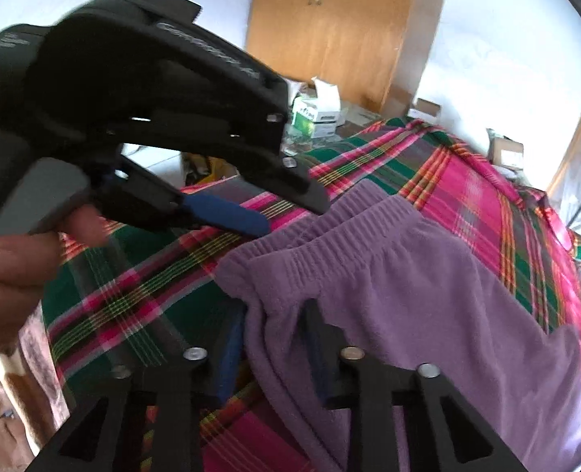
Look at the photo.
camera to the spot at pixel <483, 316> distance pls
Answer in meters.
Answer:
That's 0.122 m.
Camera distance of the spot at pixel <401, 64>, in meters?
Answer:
0.764 m from the camera.
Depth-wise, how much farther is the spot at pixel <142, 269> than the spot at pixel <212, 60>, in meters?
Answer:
The gap is 0.082 m.
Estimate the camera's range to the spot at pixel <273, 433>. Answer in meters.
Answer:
Around 0.090 m.
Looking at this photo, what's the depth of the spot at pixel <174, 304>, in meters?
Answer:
It's roughly 0.126 m from the lens.
